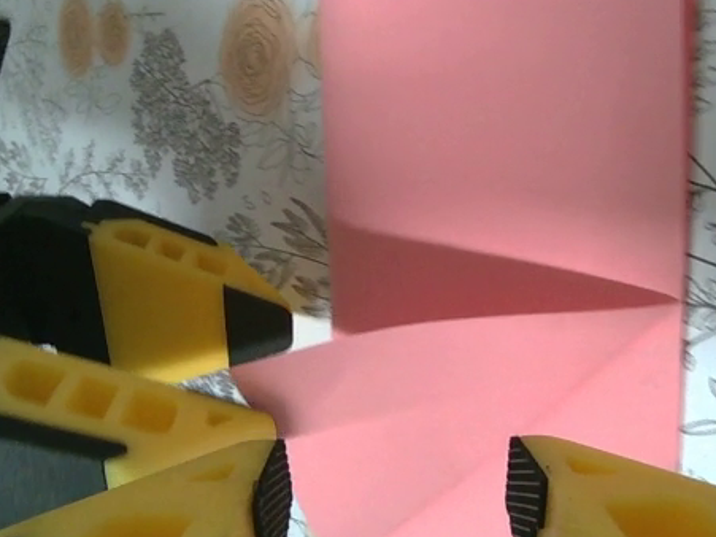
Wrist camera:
(1) Find the distance between point (397, 153) and the camera. In centimetres, please.
Solution: 16.5
(2) Checking: how far is point (437, 356) from my camera right now? In centimetres, please.
Solution: 16.6
(3) Camera distance of point (658, 77)? In centimetres, please.
Solution: 11.5
